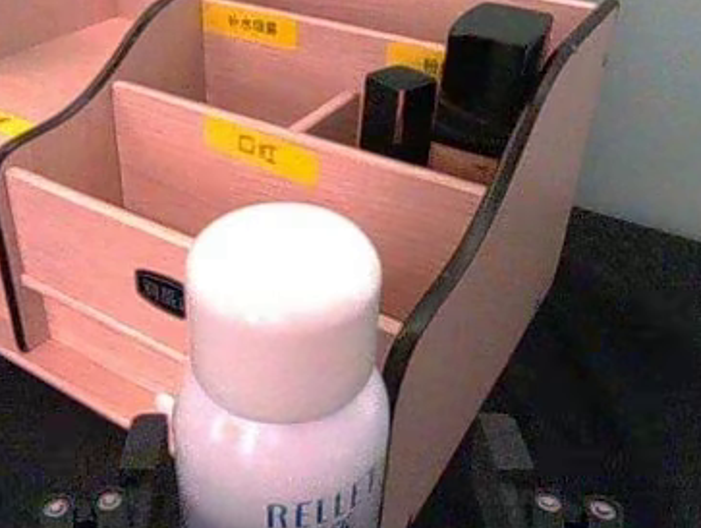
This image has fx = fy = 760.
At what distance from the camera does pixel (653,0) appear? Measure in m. 0.378 m.
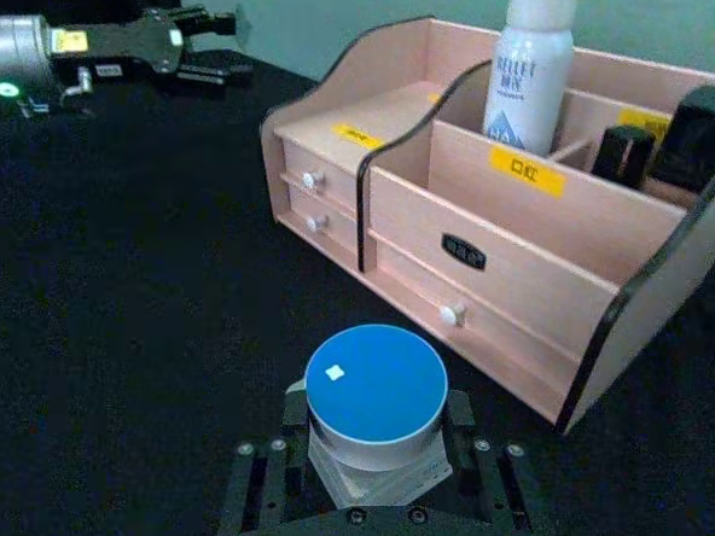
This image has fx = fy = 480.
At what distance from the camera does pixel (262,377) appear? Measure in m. 0.282 m.
